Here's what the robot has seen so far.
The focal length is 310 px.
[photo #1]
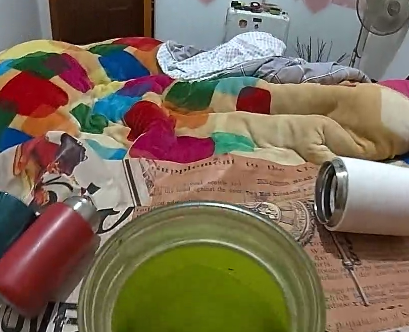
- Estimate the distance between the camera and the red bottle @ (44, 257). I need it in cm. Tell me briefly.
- 24 centimetres, roughly.
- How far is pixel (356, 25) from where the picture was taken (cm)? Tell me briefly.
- Maybe 191 centimetres.
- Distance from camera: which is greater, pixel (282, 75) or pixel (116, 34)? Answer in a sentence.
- Pixel (116, 34) is the farther one.
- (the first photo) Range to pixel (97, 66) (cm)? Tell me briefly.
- 85 centimetres from the camera.
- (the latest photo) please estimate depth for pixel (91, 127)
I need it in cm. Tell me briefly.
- Roughly 68 centimetres.
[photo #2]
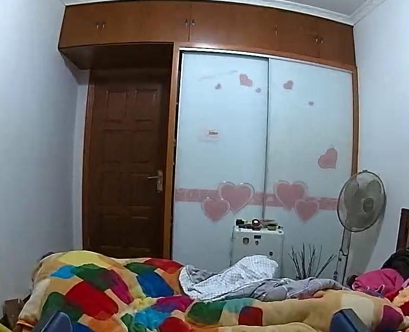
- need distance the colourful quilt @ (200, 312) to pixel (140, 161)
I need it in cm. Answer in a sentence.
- That's roughly 217 centimetres.
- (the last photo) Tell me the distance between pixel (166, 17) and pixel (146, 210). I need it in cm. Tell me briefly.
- Looks like 181 centimetres.
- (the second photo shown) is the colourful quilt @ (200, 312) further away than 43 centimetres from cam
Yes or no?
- Yes
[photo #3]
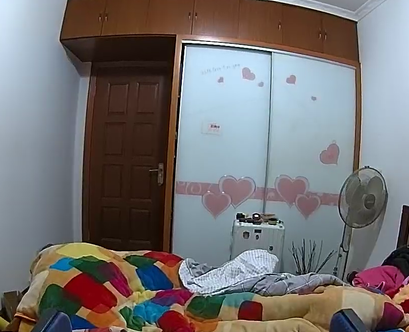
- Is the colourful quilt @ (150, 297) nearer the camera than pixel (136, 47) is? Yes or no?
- Yes
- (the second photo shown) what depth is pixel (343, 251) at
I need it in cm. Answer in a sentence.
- It's 206 centimetres away.
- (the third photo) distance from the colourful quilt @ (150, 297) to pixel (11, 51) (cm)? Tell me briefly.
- Looks like 171 centimetres.
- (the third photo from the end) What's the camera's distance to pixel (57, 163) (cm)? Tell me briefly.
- Roughly 46 centimetres.
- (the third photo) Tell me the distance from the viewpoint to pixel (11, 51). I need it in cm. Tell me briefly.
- Approximately 161 centimetres.
